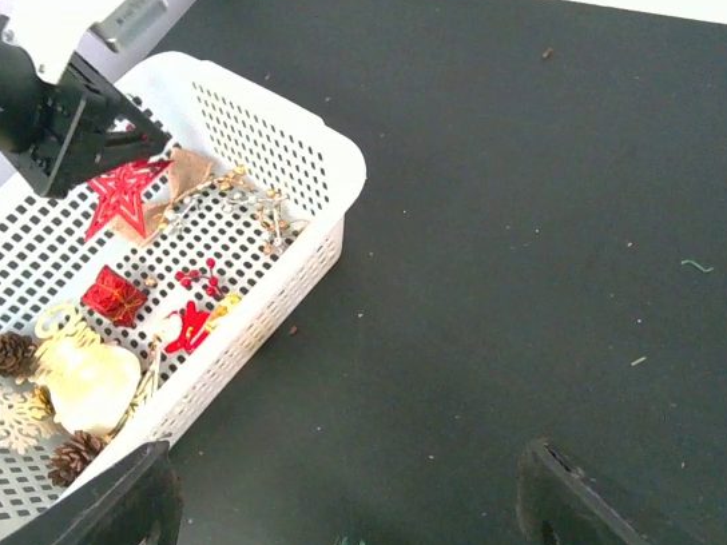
What depth does the camera see the spot at pixel 234,436 at?
[A] 38.4 cm
[B] 64.4 cm
Answer:
A
What depth does the camera see the spot at pixel 235,412 at?
[A] 39.3 cm
[B] 26.2 cm
[C] 58.7 cm
Answer:
A
What depth does the camera see the spot at pixel 479,509 at?
[A] 14.0 cm
[B] 32.7 cm
[C] 50.0 cm
[D] 21.4 cm
Answer:
B
What depth does the camera see the spot at pixel 528,517 at?
[A] 5.7 cm
[B] 14.6 cm
[C] 9.1 cm
[D] 23.3 cm
Answer:
C
What depth does the camera see the spot at pixel 273,44 at?
[A] 33.5 cm
[B] 58.5 cm
Answer:
B
What depth does the camera see the spot at pixel 555,424 at?
[A] 52.1 cm
[B] 22.3 cm
[C] 34.0 cm
Answer:
C
What's the depth of the spot at pixel 654,392 in this frame?
[A] 245.3 cm
[B] 33.7 cm
[C] 65.3 cm
[D] 126.5 cm
Answer:
B
